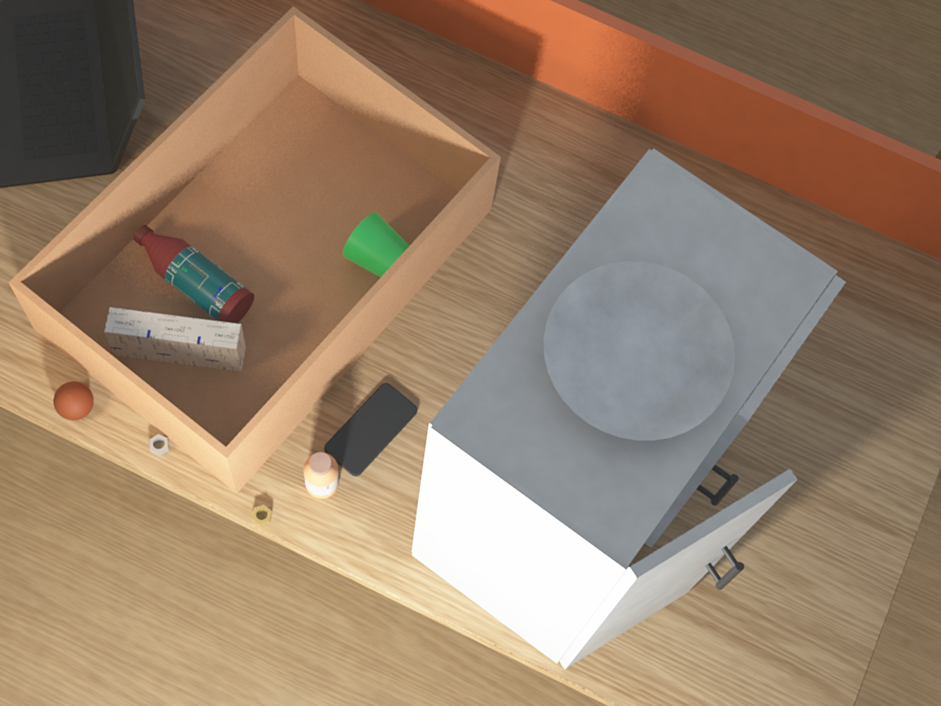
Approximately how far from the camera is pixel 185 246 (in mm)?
2173

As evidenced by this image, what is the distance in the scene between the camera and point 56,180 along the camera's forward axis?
226.3cm

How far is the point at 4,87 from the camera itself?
230.6 centimetres

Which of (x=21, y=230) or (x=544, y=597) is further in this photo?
(x=21, y=230)

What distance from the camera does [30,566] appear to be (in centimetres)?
266.9

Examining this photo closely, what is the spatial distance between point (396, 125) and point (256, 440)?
568 mm

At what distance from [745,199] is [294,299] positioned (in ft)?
2.42

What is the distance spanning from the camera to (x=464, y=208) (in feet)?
7.08

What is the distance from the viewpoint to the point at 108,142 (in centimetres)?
228.4

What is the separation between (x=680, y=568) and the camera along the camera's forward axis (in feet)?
5.56

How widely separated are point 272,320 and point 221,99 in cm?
34.0

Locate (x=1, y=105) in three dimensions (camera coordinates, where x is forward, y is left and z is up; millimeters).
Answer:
(2294, 739, 390)

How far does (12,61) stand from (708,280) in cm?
126.8

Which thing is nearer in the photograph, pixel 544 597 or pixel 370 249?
pixel 544 597

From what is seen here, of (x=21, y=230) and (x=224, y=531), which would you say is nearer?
(x=21, y=230)

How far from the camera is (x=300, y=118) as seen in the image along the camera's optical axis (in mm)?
2333

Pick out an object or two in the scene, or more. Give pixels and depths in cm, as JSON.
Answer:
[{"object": "bottle", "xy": [196, 276], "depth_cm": 215.1}, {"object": "nut", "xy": [259, 510], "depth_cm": 208.7}]

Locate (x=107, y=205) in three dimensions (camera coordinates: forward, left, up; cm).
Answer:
(209.2, 52.2, 21.1)
